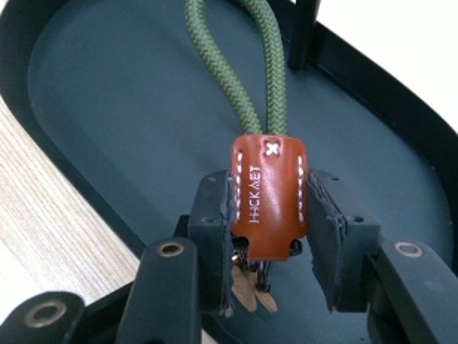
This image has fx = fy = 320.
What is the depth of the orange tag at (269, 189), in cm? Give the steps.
Real span ~ 3.8 cm
Edges: (269, 136), (269, 259)
Span in pixels = 259 - 136 = 123 px
Distance = focal length * real span / span in pixels = 320 * 3.8 / 123 = 9.9 cm
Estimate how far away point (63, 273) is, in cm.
17.3
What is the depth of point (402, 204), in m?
0.178
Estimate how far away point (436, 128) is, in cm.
16.5
